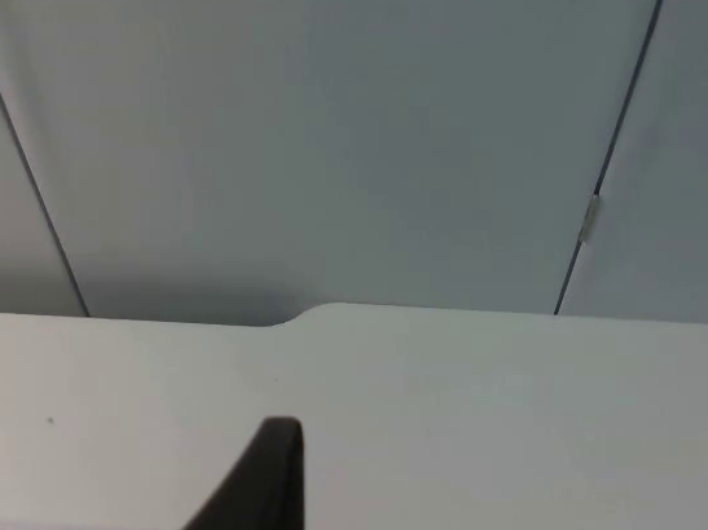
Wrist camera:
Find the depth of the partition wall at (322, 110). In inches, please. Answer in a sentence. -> Looking through the camera, the partition wall at (322, 110) is about 20.8 in away.
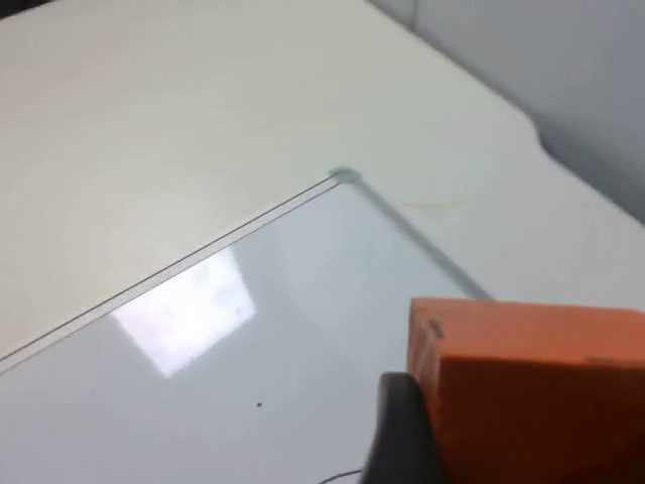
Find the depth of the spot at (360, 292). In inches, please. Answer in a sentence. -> Looking through the camera, the spot at (360, 292) is about 20.2 in away.
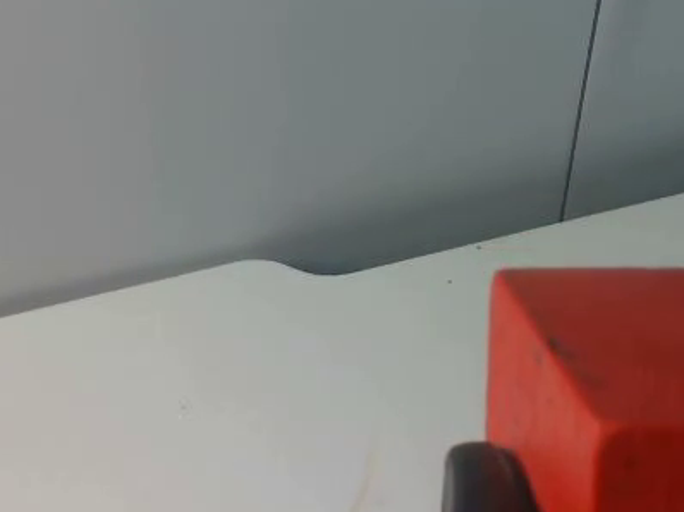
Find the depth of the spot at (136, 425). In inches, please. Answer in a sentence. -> Looking through the camera, the spot at (136, 425) is about 24.2 in away.
